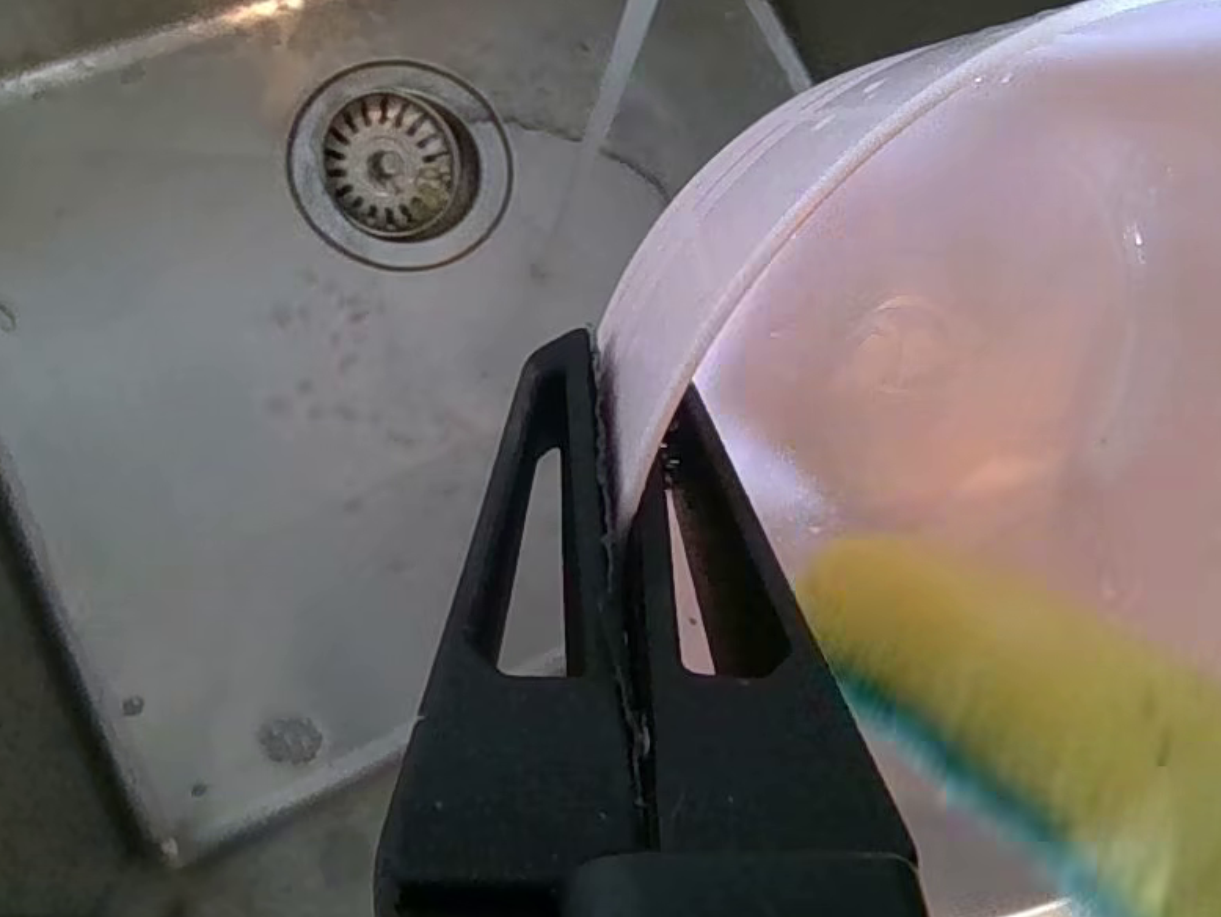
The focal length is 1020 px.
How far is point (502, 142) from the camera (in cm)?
54.7
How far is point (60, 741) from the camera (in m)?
0.411
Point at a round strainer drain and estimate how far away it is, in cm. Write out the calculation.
Position in the image: (400, 145)
Edges: (287, 164), (509, 164)
Apparent size = 509 - 287 = 222 px
Actual size ≈ 11.6 cm
Depth = focal length * actual size / apparent size = 1020 * 11.6 / 222 = 53.3 cm
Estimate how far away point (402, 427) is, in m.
0.497
